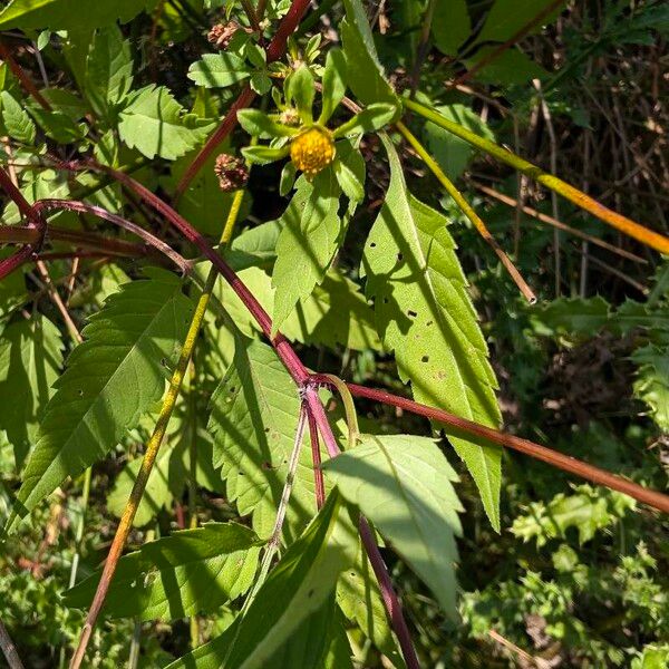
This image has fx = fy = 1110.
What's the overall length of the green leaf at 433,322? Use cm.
11 cm.

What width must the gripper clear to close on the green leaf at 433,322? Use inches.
1 in.

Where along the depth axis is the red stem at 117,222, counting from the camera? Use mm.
321 mm.

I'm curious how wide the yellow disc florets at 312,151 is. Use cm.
1 cm.

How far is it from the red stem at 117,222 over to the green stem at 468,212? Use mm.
102 mm.

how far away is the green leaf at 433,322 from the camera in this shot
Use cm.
29 cm.

